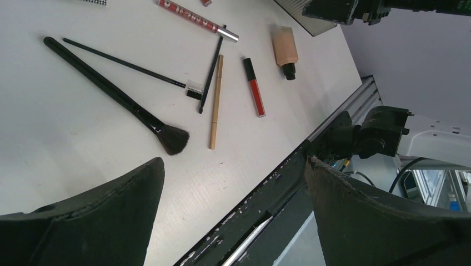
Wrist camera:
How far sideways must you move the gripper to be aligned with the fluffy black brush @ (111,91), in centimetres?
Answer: 14.5 to the left
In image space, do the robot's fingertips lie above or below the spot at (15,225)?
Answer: above
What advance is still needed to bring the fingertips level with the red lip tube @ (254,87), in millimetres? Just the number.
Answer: 240
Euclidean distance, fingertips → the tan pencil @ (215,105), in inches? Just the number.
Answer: 8.9
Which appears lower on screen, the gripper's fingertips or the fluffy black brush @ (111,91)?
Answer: the gripper's fingertips
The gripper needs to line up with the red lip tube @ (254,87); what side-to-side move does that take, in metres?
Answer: 0.033 to the right
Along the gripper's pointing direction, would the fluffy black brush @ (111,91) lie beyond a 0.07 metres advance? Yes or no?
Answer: yes
